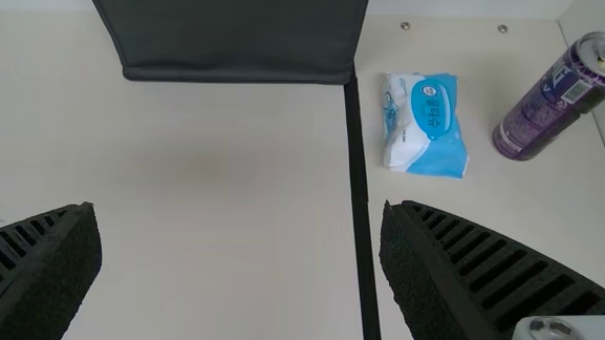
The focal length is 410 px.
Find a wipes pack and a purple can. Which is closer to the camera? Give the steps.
Wipes pack: pixel (424, 140), depth ≈ 44.8 cm
Purple can: pixel (570, 88), depth ≈ 38.3 cm
Depths: 38.3 < 44.8
Closer to the camera: purple can
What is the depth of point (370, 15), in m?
0.599
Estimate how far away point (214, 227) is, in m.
0.458
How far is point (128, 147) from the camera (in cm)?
49.9
